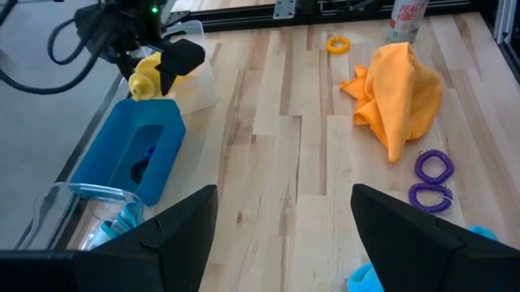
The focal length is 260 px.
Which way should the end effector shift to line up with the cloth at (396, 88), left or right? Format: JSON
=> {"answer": "right"}
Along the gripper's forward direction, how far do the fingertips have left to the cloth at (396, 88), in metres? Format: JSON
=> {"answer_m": 0.276}
